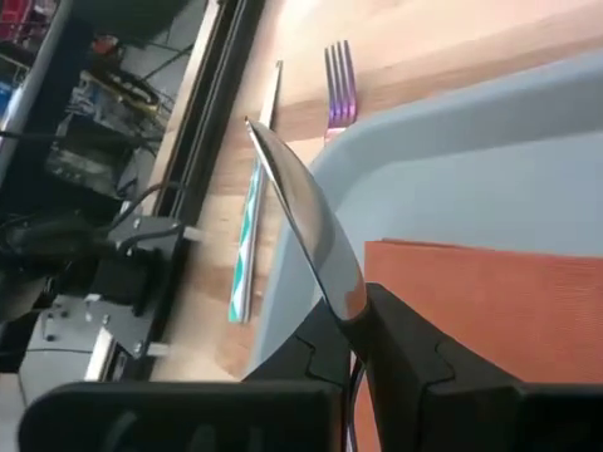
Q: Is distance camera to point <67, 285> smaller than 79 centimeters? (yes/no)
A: yes
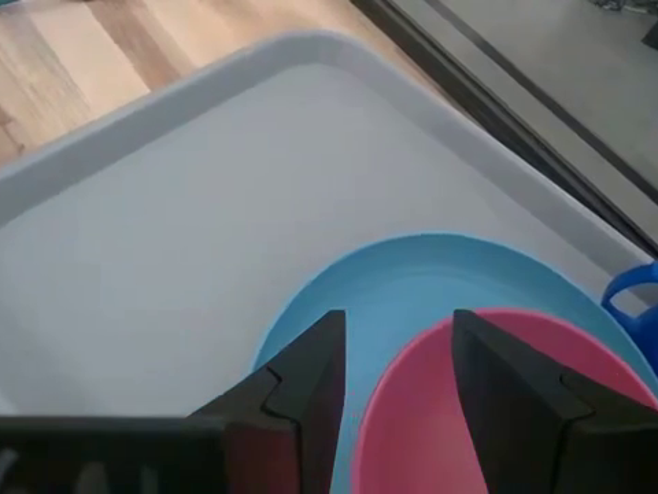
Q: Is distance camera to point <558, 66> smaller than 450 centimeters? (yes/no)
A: yes
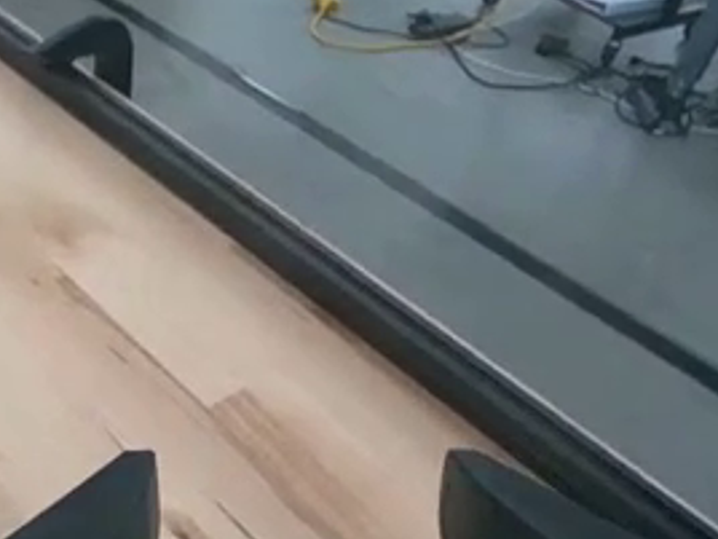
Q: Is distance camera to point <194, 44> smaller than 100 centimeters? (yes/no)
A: no
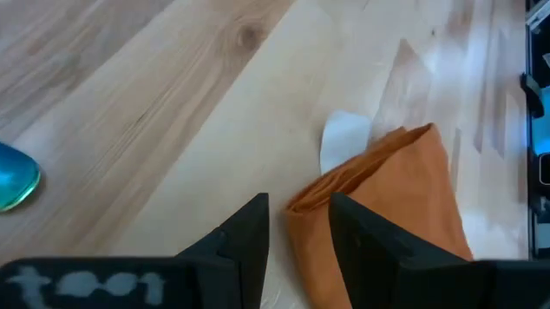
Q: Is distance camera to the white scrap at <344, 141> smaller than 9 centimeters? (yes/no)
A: no
